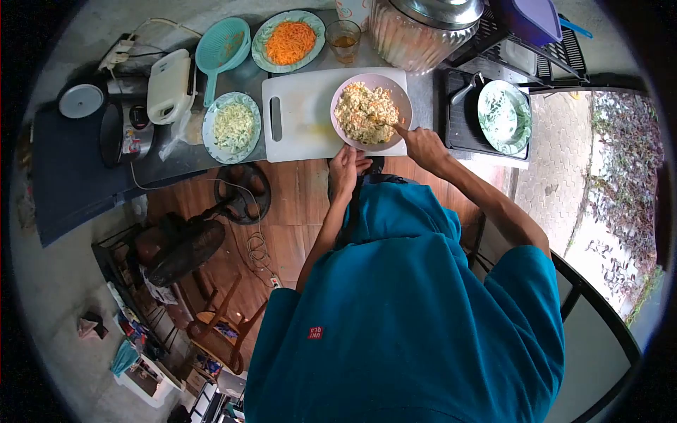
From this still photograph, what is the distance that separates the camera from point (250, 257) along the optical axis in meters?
1.64

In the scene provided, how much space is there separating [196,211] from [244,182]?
54.4 cm

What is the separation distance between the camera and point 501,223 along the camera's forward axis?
0.30m

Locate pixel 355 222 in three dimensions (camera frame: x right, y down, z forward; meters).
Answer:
(0.032, 0.017, 0.477)

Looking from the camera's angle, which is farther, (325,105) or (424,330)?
(325,105)

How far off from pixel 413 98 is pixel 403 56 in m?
0.12

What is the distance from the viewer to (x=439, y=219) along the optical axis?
42.9 cm

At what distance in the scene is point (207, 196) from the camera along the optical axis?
4.760 feet

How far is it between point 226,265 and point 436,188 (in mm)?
1791

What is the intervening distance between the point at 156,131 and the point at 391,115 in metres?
0.83

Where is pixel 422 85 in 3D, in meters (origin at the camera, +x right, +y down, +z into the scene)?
(0.224, -0.356, 0.485)

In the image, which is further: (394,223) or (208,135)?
(208,135)

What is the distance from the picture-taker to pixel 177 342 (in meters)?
1.77

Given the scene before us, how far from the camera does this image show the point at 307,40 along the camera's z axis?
0.44 metres

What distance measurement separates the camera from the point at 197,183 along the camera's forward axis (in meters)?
1.43

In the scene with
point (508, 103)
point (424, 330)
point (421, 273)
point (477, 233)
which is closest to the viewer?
point (424, 330)

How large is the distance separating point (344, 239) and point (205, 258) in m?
0.81

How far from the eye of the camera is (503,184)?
4.313ft

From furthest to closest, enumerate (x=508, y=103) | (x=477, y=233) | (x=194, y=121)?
(x=477, y=233) > (x=194, y=121) > (x=508, y=103)

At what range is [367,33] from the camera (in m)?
0.43

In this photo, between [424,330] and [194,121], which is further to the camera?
[194,121]

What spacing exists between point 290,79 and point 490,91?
21.97 inches

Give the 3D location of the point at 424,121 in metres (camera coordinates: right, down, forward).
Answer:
(0.226, -0.254, 0.515)
